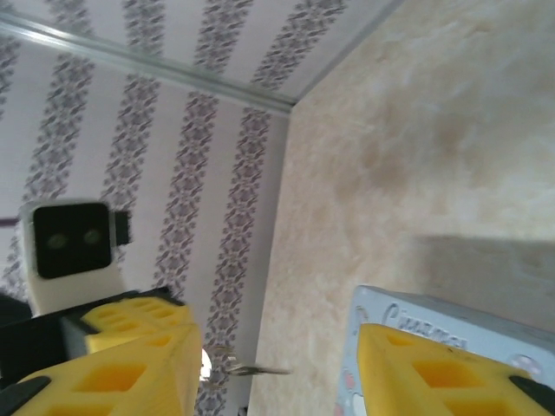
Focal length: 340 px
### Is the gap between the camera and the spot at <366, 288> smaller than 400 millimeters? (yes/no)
yes

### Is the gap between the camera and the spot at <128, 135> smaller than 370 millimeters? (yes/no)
no

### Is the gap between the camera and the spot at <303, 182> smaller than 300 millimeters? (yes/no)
no

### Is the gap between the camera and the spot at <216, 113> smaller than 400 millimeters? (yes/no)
no

